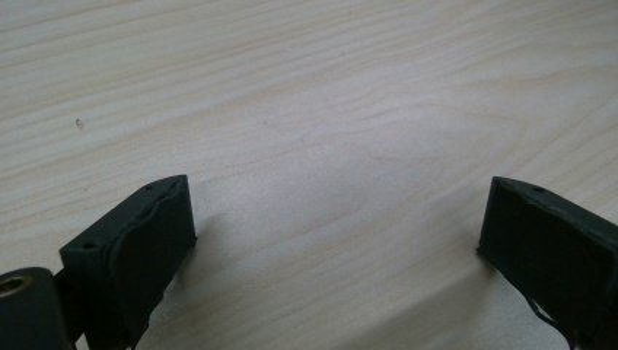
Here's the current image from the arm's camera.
* **the spot at (369, 264) observed depth:** 3.7 inches
* **the spot at (518, 183) distance from viewpoint:** 3.2 inches
* **the spot at (551, 95) camera distance:** 4.9 inches
* **the spot at (538, 241) distance from viewpoint:** 2.8 inches
* **farther object (the spot at (337, 201) | the spot at (410, 94)):** the spot at (410, 94)
